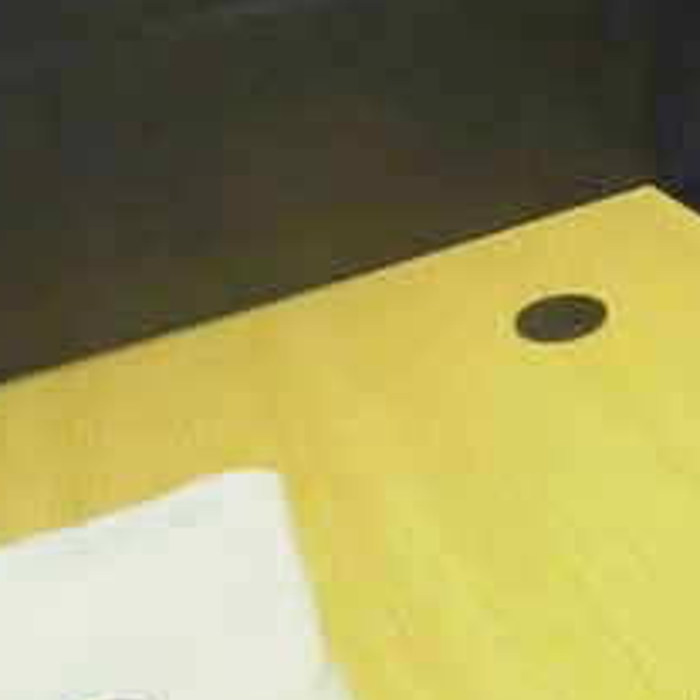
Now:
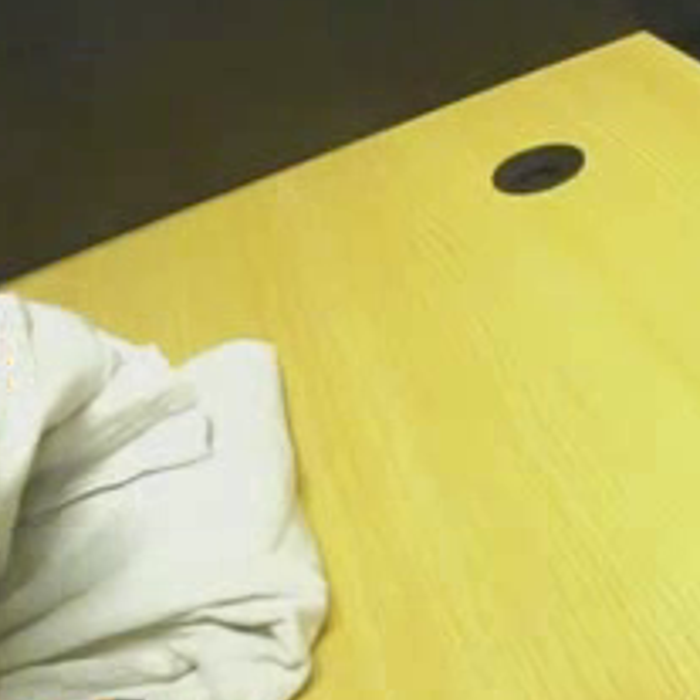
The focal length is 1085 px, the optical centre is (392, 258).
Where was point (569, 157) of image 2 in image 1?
[591, 308]
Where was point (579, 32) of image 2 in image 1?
[593, 182]
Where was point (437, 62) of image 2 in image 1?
[454, 202]
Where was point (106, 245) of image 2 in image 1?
[116, 356]
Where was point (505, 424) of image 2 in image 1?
[554, 569]
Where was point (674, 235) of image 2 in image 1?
[697, 384]
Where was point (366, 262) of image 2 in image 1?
[390, 394]
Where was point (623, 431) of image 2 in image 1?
[672, 580]
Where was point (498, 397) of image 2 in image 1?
[544, 541]
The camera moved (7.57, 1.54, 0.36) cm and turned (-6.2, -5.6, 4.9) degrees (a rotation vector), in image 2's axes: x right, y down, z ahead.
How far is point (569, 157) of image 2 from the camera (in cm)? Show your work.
Same point in image 1: (591, 308)
Lens distortion: too large to triangulate
Estimated depth ≈ 62.8 cm
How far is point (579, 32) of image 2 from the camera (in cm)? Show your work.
Same point in image 1: (593, 182)
Lens distortion: too large to triangulate
Estimated depth ≈ 73.7 cm
